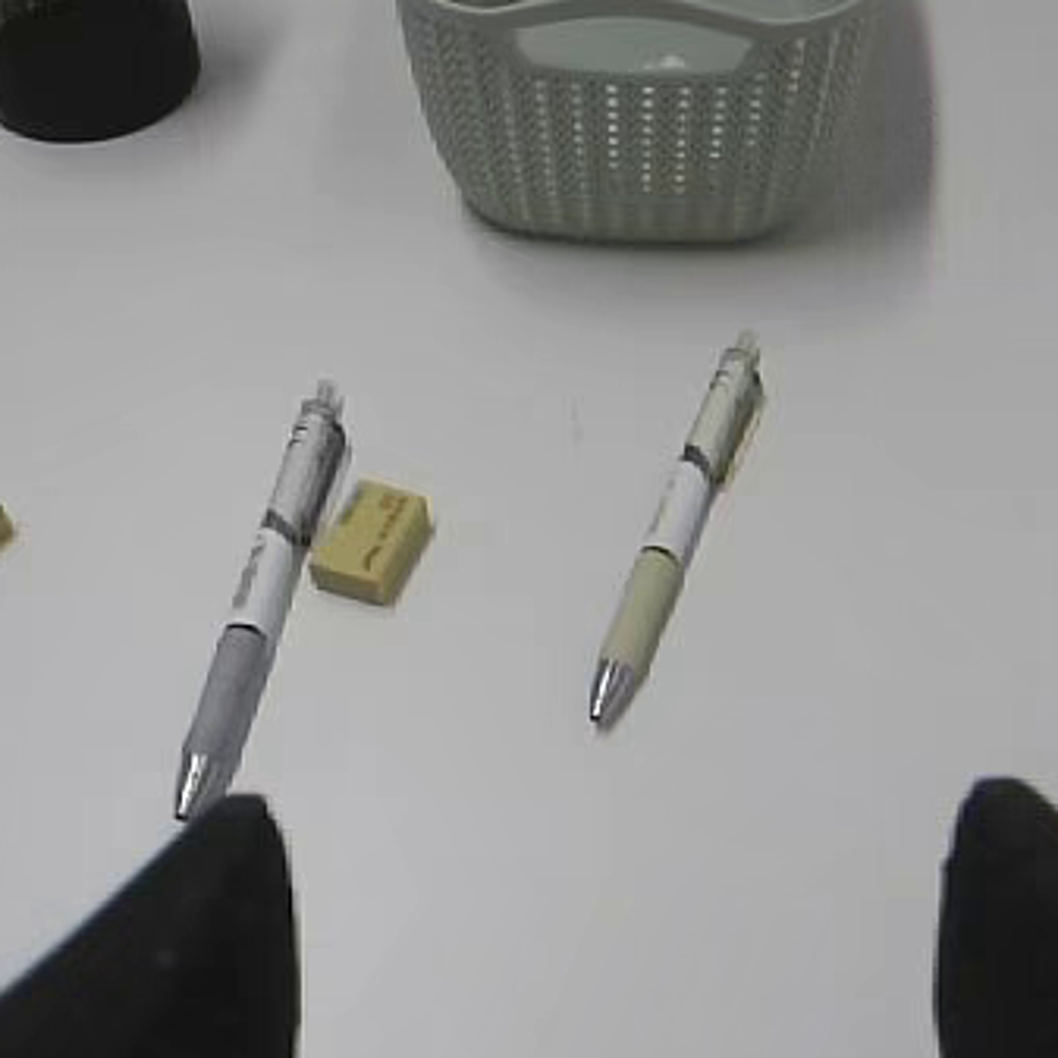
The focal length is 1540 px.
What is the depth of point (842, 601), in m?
0.42
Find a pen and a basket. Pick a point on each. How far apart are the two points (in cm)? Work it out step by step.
Pen: pixel (736, 397), depth ≈ 45.0 cm
Basket: pixel (638, 64), depth ≈ 46.6 cm
Difference in the image plane ≈ 10.6 cm
Depth difference = 46.6 − 45.0 = 1.6 cm
Total distance = √(difference in the image plane² + depth difference²) = √(10.6² + 1.6²) = 10.7 cm
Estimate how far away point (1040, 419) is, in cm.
45.7
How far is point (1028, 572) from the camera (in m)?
0.42
